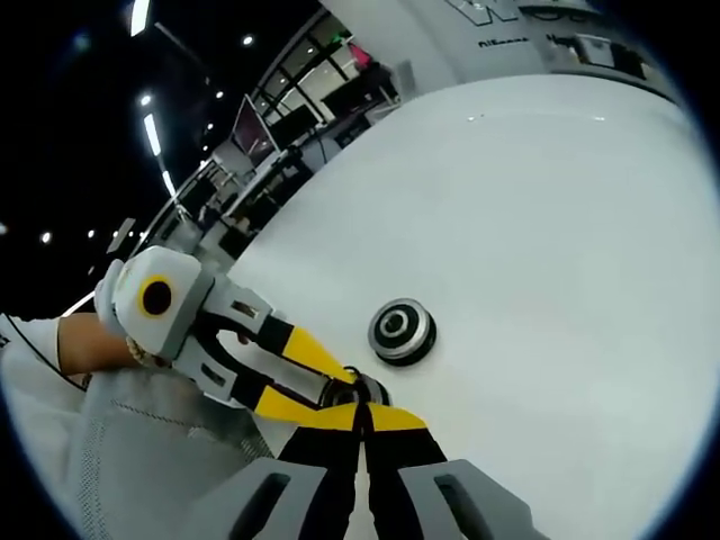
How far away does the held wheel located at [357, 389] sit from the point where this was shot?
about 13.1 cm
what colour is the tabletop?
white
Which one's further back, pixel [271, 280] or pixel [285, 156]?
pixel [285, 156]
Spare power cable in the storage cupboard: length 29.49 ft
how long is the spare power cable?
The spare power cable is 29.49 ft long.
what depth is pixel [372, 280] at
about 21.7 cm
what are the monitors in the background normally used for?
They're used to display a computer's output.
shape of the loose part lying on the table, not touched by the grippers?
round, with a hole in the middle
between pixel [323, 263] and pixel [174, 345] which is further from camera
pixel [323, 263]
